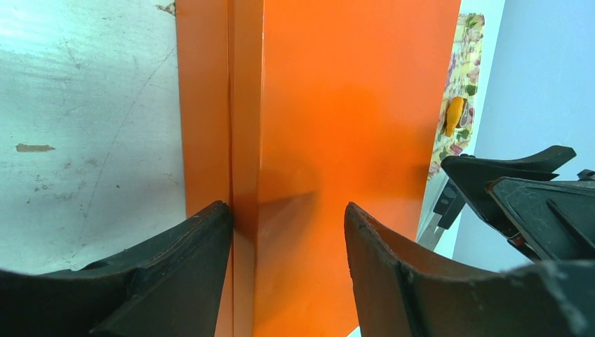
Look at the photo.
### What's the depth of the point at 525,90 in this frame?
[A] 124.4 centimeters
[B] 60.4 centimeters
B

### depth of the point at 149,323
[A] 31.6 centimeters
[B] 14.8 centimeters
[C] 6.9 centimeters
C

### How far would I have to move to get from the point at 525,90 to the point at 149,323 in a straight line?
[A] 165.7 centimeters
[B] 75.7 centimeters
B

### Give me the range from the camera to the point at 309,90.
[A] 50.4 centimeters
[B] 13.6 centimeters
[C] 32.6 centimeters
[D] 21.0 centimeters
B

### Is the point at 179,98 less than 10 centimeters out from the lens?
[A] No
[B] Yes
A

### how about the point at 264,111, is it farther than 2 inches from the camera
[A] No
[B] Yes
B

